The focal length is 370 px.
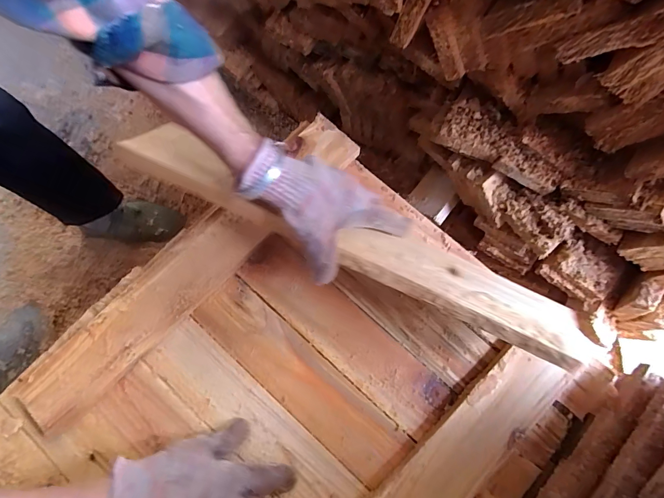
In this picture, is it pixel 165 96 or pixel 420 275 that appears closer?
pixel 165 96

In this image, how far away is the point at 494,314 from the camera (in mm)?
350

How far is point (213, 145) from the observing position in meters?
0.31

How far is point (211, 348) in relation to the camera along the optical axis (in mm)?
447

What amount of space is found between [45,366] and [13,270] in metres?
0.60

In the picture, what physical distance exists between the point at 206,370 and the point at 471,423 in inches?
12.26

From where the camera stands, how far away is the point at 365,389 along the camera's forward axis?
1.439 feet

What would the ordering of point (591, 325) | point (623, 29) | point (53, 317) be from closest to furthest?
point (623, 29) → point (591, 325) → point (53, 317)

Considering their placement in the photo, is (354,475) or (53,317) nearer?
(354,475)

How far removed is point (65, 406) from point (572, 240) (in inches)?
24.75

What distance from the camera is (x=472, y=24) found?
0.34 metres

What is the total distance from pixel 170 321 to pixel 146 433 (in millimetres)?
131

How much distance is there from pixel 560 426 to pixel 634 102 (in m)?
0.35

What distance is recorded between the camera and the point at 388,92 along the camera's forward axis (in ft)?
1.67

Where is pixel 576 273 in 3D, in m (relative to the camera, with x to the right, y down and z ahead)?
(0.309, 0.031, 0.467)

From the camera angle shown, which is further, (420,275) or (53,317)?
(53,317)

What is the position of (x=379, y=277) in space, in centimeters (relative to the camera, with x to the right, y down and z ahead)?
(4.6, 2.8, 36.0)

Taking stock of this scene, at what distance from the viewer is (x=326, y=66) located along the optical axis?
54.9cm

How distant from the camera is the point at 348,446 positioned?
424mm

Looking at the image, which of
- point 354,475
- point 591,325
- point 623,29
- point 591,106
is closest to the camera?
point 623,29

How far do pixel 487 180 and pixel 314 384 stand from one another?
32.6 centimetres

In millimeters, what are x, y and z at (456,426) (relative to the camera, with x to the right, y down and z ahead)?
(139, 196, 411)

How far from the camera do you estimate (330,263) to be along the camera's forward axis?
35.1cm
